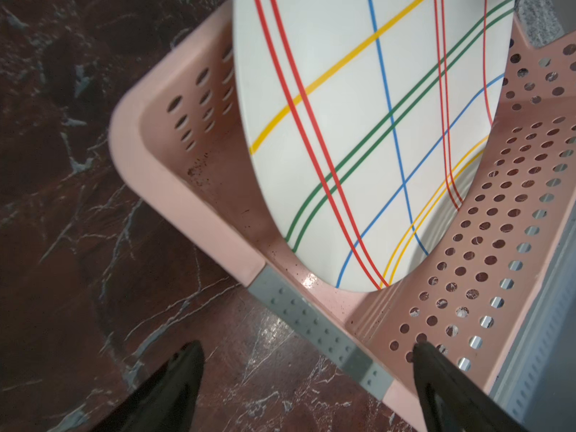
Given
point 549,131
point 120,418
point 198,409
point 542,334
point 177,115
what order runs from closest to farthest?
point 120,418, point 177,115, point 198,409, point 549,131, point 542,334

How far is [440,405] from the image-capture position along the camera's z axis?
0.244ft

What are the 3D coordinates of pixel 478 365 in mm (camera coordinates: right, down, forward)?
(115, 84, 137)

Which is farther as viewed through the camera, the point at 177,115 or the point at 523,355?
the point at 523,355

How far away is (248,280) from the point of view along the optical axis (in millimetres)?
85

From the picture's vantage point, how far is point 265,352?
17.3 cm

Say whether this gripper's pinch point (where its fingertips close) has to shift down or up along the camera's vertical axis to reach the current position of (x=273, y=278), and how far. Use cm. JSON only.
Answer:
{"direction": "up", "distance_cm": 2.9}

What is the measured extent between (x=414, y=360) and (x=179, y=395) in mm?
84

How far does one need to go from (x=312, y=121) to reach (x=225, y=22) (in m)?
0.04

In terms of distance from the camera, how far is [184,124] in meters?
0.11

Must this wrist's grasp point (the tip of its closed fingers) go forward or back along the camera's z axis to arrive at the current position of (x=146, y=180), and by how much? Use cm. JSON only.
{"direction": "back", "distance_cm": 1.7}

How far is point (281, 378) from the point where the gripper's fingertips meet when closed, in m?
0.10

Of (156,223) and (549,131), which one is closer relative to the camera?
(156,223)

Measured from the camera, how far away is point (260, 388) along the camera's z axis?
17.2cm

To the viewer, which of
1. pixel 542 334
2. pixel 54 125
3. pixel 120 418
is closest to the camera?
pixel 120 418

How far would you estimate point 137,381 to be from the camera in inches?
5.95

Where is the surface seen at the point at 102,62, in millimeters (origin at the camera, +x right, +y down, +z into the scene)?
(-105, -82, 146)

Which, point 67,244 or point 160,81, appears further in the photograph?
point 67,244

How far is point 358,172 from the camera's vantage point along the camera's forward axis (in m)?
0.13

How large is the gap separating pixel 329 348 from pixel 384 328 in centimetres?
12.0

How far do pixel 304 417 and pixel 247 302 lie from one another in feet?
0.31

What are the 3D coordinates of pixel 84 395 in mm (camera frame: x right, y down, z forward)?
(-112, 93, 144)

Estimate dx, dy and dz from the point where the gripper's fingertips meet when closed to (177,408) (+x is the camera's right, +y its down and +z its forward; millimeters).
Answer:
(-44, 10, -12)

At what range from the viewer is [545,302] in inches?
10.94

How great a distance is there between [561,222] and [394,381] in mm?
161

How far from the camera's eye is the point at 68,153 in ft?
0.47

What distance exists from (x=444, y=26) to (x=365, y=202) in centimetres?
10.4
